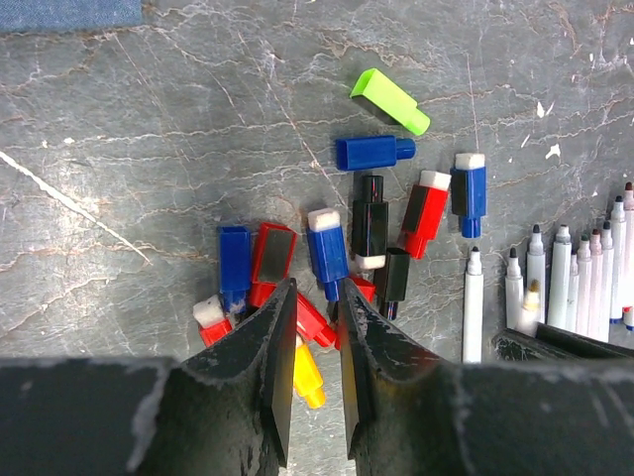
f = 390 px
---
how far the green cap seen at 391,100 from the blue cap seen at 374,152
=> Taking depth into account, the green cap seen at 391,100 and the blue cap seen at 374,152 are 0.021 m apart.
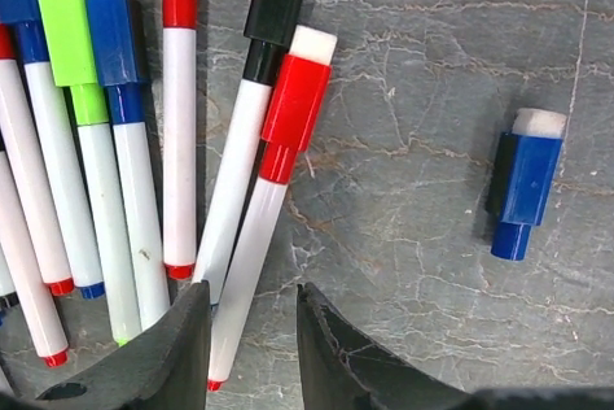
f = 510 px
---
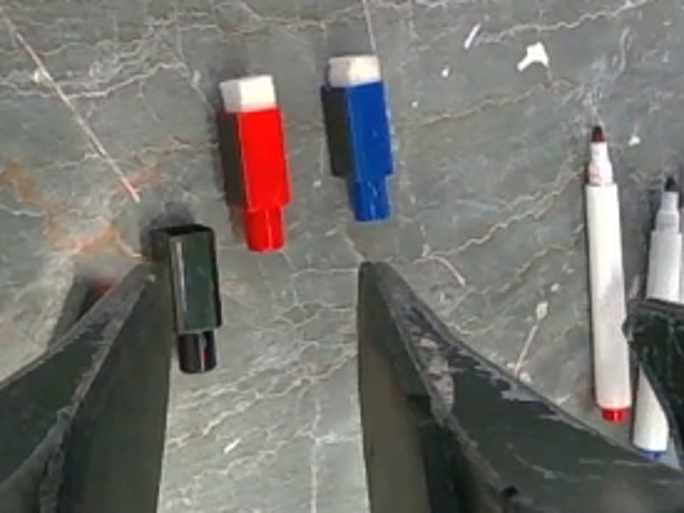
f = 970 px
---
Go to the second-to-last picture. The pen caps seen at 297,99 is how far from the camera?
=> The distance from the camera to the pen caps seen at 297,99 is 0.134 m.
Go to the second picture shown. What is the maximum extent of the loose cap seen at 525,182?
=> Based on the photo, the length of the loose cap seen at 525,182 is estimated at 0.041 m.
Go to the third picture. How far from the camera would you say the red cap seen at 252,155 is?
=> The red cap seen at 252,155 sits 0.223 m from the camera.
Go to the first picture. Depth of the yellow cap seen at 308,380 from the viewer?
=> From where the picture was taken, the yellow cap seen at 308,380 is about 0.172 m away.
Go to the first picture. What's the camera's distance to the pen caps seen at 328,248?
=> The distance between the lens and the pen caps seen at 328,248 is 0.161 m.
